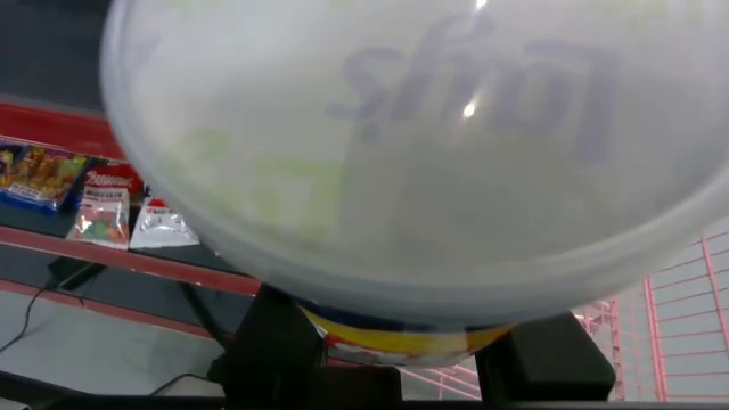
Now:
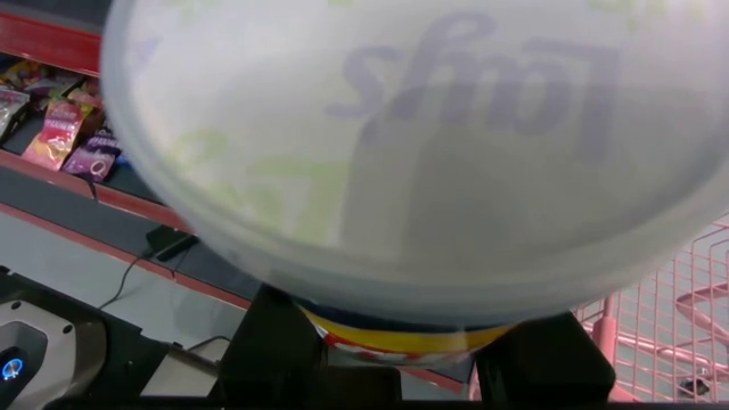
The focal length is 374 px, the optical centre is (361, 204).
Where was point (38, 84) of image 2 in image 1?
out of view
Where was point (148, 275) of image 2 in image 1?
[58, 306]
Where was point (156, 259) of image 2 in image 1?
[62, 288]
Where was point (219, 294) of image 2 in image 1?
[132, 316]
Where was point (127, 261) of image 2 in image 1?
[27, 294]
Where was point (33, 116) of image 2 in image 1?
out of view
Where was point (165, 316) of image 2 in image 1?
[78, 345]
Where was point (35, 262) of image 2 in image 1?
out of view
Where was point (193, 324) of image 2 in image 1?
[108, 349]
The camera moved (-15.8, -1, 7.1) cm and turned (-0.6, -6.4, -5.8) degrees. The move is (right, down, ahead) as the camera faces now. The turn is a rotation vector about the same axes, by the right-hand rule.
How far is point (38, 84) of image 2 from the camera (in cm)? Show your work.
Same point in image 1: out of view, so can't triangulate
Depth: about 92.8 cm
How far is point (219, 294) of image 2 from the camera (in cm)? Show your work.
Same point in image 1: (132, 316)
Lens distortion: small
Without the rotation = (132, 316) rotated by (0.6, 6.4, 5.8) degrees = (177, 285)
Disparity in x = 177 - 219 = -42 px
Pixels from centre = 177 - 361 = -184 px
Depth = (focal length * move right - pixels from centre * move ahead) / disparity = (374 * (-15.8) - (-184) * 7.1) / (-42) = (-5909.2 - (-1306.4)) / (-42) = -4602.8 / (-42) = 109.6 cm
